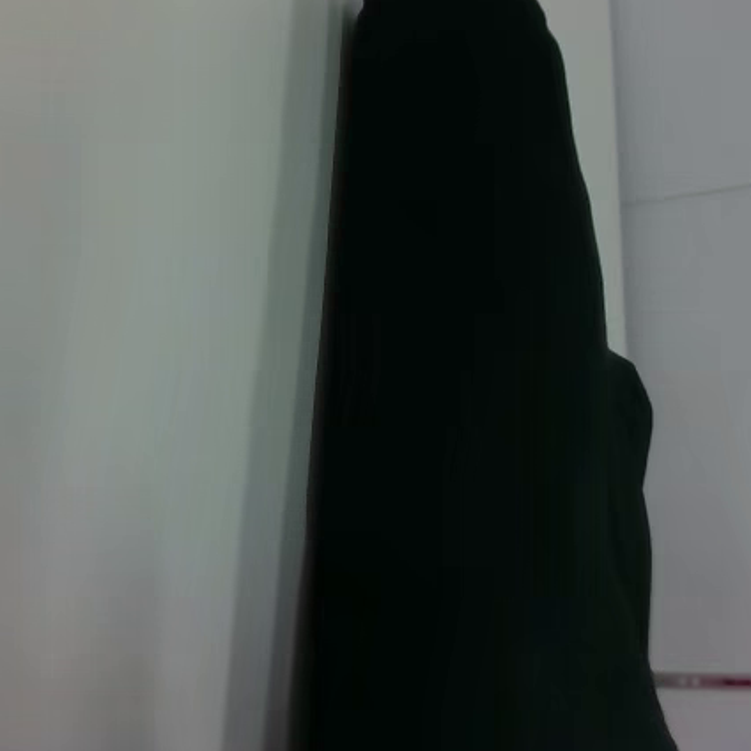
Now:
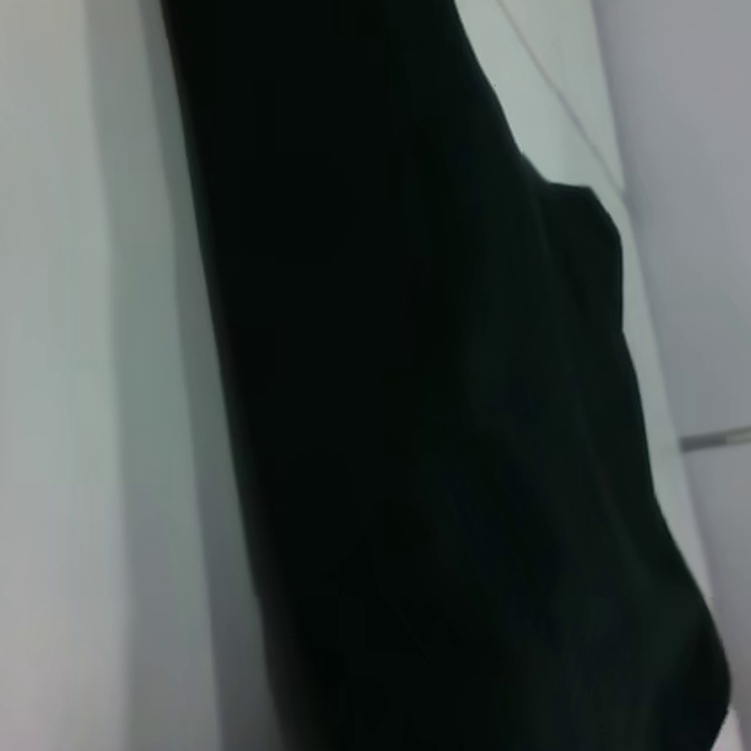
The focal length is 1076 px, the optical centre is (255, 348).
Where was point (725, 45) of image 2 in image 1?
[744, 269]
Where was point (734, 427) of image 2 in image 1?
[713, 671]
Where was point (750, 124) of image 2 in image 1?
out of view
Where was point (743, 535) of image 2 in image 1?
out of view
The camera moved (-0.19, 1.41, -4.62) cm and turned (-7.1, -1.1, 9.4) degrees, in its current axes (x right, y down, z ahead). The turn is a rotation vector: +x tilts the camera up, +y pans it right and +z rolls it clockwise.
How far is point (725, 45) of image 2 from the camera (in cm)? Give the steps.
In image 1: (744, 269)
Lens distortion: small
With the camera's turn undone = (744, 269) rotated by (7.1, 1.1, -9.4) degrees = (749, 49)
Shift in x = 749 − 725 = 24 px
Pixels from centre = 749 − 255 = 494 px
Depth = (focal length × move right − pixels from centre × move ahead) ÷ shift = (1076 × (-0.19) − 494 × (-4.62)) ÷ 24 = (-204.44 − (-2282.28)) ÷ 24 = 2077.84 ÷ 24 = 86.6 cm
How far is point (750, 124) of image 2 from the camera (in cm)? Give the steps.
In image 1: out of view, so can't triangulate
Estimated depth ≈ 84.0 cm
